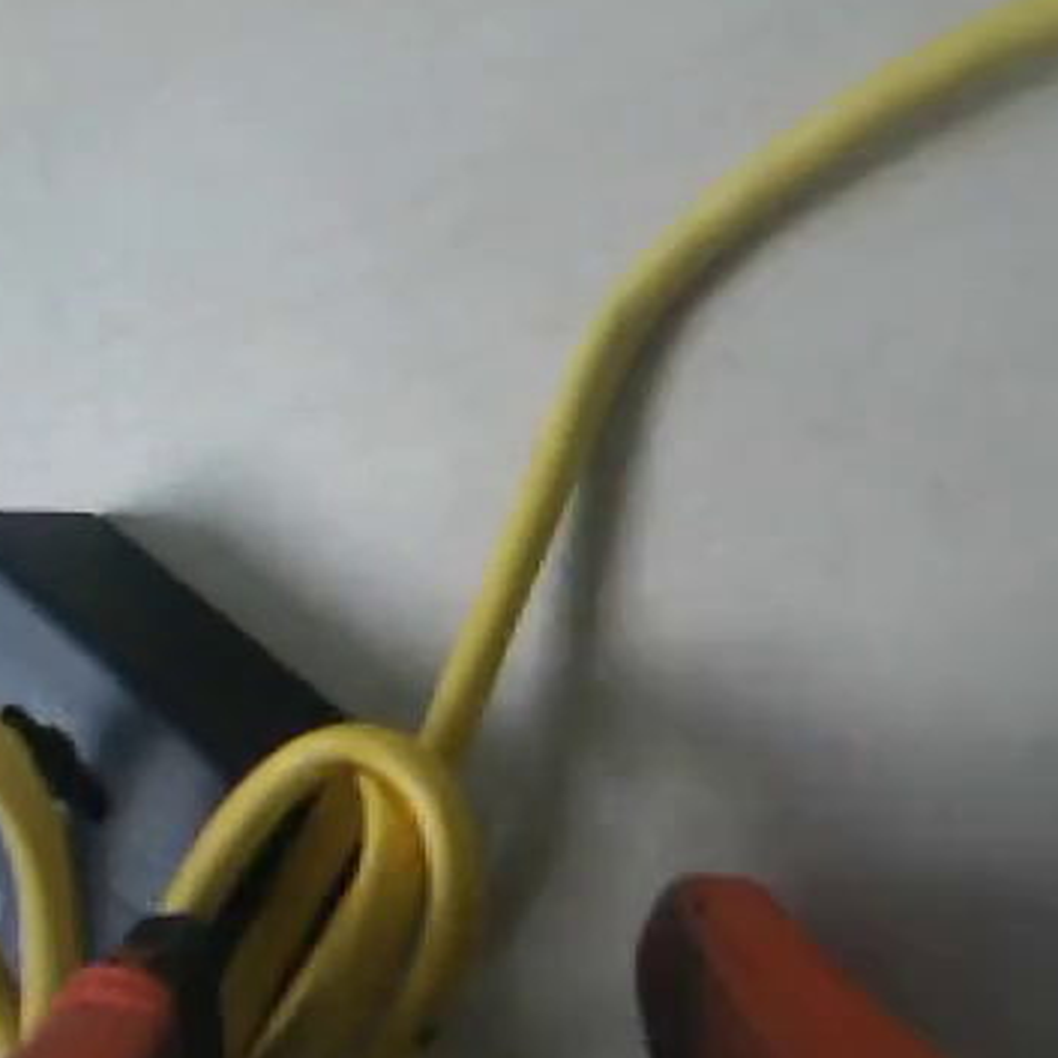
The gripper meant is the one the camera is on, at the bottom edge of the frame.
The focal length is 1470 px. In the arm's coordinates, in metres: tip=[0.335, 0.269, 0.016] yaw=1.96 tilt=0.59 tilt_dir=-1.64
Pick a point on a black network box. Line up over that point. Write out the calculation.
Black network box: pixel (91, 645)
Going straight down, the gripper lands at: (605, 928)
Gap right in the picture ≈ -0.046 m
Gap up in the picture ≈ 0.027 m
Picture right, in the arm's axes = (cos(yaw), sin(yaw)) = (cos(1.96), sin(1.96)) = (-0.379, 0.925)
Picture up, in the arm's axes = (-sin(yaw), cos(yaw)) = (-0.925, -0.379)
Move = gap right · picture right + gap up · picture up = -0.046 · (-0.379, 0.925) + 0.027 · (-0.925, -0.379) = (-0.008, -0.053) m
Goal = tip + move = (0.335, 0.269) + (-0.008, -0.053) = (0.327, 0.216) m
Distance to move = √((-0.008)² + (-0.053)²) = 0.054 m
Lined up before moving (within 0.02 m)? 0.054 ≥ 0.02, so no
